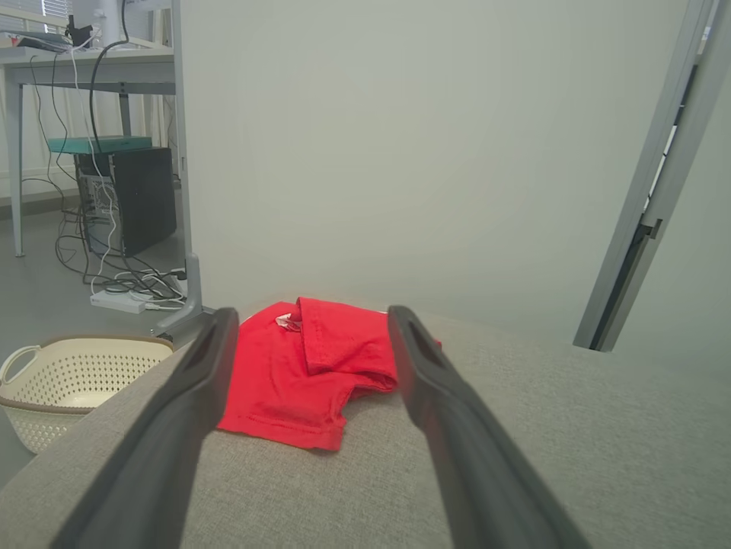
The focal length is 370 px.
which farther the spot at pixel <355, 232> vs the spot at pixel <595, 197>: The spot at pixel <355, 232>.
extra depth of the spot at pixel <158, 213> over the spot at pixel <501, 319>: 100.5 cm.
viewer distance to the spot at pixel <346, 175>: 81.9 cm.
